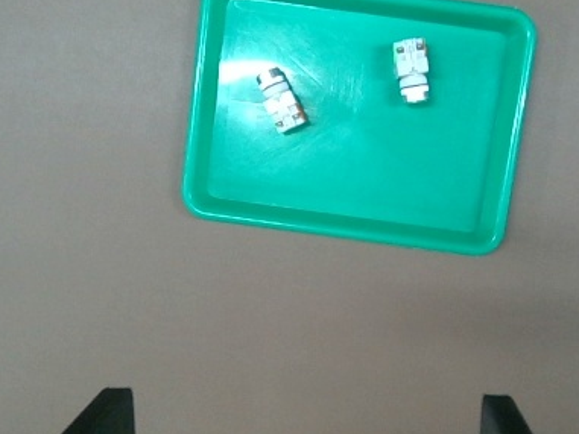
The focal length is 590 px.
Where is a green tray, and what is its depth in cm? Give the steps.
Position in the image: (356, 170)
Endpoints: (193, 92), (520, 135)
Size in pixels = sqrt((520 - 193)^2 + (135 - 92)^2) = 330 px
Physical size: about 33.6 cm
Depth = focal length * physical size / size in pixels = 590 * 33.6 / 330 = 60.1 cm
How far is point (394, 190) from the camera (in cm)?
63.1
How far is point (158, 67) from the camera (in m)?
0.619
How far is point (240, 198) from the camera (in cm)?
63.5
